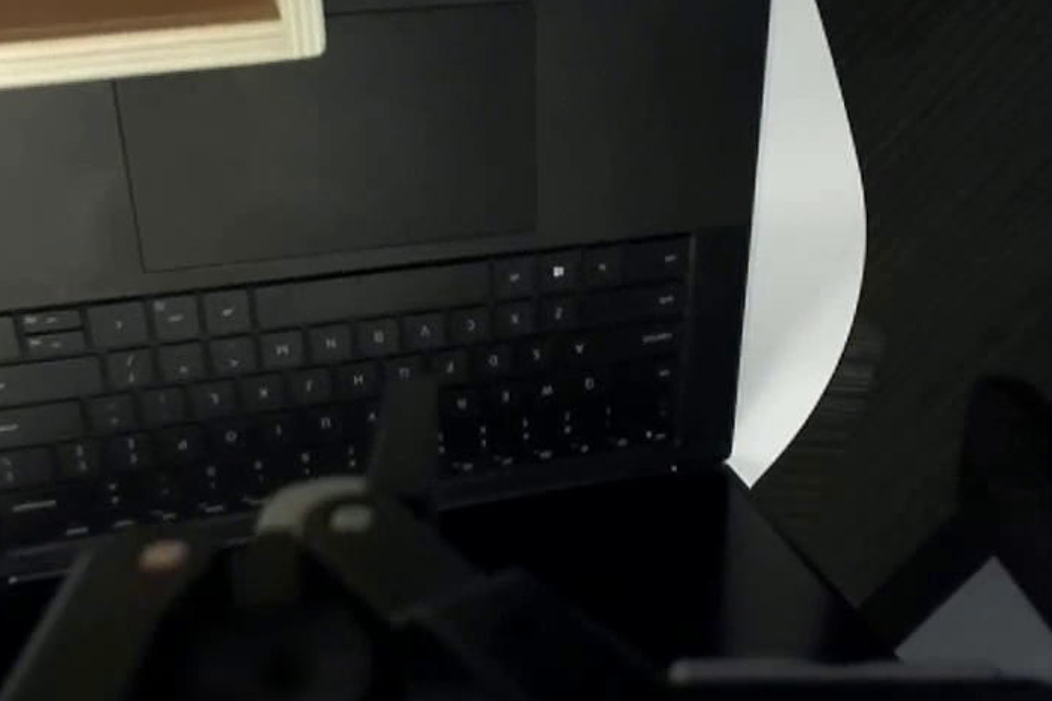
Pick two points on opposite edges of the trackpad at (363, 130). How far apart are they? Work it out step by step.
Real size ≈ 15.2 cm
Opposite edges: (125, 156), (534, 113)
Size in pixels = √((534 − 125)² + (156 − 113)²) = 411 px
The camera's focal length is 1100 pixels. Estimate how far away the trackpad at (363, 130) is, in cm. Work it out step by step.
Depth = focal length × real size ÷ size in pixels = 1100 × 15.2 ÷ 411 = 40.7 cm
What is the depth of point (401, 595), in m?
0.103
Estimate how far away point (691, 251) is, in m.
0.470
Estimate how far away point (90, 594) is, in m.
0.104
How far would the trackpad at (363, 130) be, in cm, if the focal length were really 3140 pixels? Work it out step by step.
Depth = focal length × real size ÷ size in pixels = 3140 × 15.2 ÷ 411 = 116.1 cm
